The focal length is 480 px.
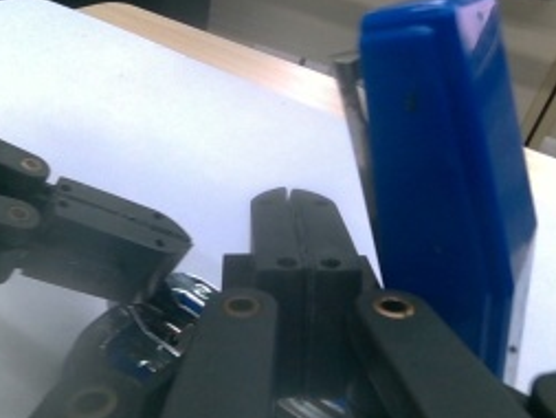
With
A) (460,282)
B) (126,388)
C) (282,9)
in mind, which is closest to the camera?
(126,388)

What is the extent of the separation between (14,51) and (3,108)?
8.3 centimetres

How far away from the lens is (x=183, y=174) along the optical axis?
237 millimetres

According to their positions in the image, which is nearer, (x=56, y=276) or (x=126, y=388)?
(x=126, y=388)

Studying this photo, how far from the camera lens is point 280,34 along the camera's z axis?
145.8 centimetres

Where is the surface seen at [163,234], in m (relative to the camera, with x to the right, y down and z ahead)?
(-0.032, 0.007, 0.130)

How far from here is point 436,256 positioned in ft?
0.246

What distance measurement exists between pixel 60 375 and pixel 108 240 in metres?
0.059

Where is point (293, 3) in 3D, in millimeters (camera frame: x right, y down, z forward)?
(43, -601, 1387)

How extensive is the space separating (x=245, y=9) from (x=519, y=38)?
772mm

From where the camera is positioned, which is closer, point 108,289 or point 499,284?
point 499,284

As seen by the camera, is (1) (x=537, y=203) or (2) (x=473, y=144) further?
(1) (x=537, y=203)

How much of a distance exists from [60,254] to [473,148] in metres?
0.097

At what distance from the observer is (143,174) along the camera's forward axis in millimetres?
233

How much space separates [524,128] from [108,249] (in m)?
1.393

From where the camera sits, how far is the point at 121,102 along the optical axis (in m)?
0.285

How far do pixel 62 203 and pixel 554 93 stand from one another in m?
1.372

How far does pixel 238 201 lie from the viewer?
0.744 feet

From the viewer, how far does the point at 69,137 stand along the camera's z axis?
0.818 ft

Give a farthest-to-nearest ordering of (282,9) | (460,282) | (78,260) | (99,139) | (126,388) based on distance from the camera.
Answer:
1. (282,9)
2. (99,139)
3. (78,260)
4. (460,282)
5. (126,388)

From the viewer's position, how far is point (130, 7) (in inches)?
19.11

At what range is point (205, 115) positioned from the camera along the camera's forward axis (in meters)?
0.285

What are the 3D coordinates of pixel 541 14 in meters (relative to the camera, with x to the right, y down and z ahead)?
(0.619, -0.459, 1.150)
